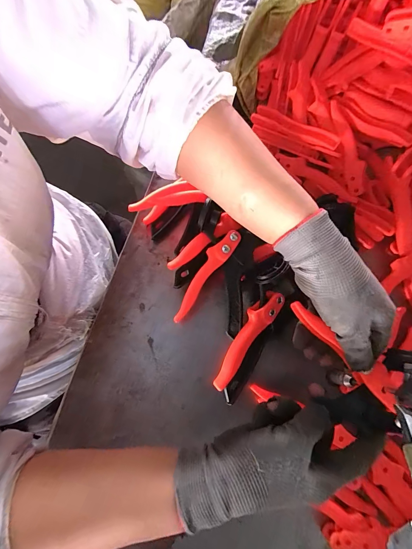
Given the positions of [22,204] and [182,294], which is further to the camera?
[182,294]

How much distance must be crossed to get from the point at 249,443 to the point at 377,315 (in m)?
0.14

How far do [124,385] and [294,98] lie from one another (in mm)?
440

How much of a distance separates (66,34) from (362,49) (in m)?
0.36

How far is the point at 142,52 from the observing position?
0.22m

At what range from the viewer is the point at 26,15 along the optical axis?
0.16 metres

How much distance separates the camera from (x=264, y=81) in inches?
16.27

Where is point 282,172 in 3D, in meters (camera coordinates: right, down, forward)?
(0.063, -0.085, 0.232)

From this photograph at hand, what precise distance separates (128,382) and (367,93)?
497 mm

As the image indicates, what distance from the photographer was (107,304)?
37.1 cm

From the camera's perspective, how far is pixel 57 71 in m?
0.19

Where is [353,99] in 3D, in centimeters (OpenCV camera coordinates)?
(20.3, -24.1, 38.6)

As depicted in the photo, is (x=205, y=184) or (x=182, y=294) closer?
(x=205, y=184)

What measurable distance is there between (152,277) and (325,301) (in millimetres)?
228

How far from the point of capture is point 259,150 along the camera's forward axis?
23.4 centimetres

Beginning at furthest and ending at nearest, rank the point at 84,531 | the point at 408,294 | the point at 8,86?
1. the point at 408,294
2. the point at 84,531
3. the point at 8,86

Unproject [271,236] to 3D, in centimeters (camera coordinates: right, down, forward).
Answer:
(5.9, -3.4, 25.2)

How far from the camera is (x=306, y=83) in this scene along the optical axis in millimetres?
378

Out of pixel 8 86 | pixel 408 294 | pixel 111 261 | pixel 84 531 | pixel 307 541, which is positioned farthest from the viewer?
pixel 111 261

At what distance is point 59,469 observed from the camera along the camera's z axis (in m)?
0.24

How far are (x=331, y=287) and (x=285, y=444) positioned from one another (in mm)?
125

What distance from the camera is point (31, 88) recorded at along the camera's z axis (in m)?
0.19

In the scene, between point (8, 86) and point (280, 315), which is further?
point (280, 315)
